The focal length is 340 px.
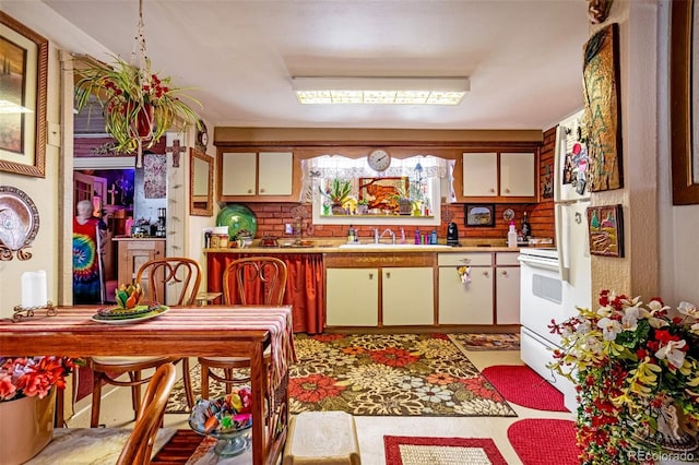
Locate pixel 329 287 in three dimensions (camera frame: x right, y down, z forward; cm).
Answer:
(-22, 60, 368)

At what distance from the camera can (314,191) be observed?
4.22m

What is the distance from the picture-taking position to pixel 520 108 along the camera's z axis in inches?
133

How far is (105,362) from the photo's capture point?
168 cm

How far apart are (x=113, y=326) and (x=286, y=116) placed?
9.09 ft

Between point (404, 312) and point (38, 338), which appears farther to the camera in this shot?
point (404, 312)

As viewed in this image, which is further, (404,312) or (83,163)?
(83,163)

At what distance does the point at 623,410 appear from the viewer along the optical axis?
43.9 inches

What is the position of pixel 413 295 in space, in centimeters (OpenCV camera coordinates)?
(70, 69, 369)

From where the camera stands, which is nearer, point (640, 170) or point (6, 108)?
point (640, 170)

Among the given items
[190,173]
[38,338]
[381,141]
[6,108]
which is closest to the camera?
[38,338]

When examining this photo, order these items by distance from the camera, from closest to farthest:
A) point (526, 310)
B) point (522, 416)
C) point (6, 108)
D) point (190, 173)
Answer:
point (6, 108) < point (522, 416) < point (526, 310) < point (190, 173)

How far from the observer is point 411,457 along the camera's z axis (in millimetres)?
1715

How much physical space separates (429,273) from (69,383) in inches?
121

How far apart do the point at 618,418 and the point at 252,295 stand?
3.16m

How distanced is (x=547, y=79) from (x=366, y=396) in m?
2.81

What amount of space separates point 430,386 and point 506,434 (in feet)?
2.07

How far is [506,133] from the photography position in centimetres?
401

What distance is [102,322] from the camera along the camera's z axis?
139cm

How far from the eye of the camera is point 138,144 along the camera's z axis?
159cm

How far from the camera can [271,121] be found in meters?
3.77

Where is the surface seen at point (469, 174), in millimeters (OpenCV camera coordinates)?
(1435, -701, 4055)

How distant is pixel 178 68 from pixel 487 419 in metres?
3.23
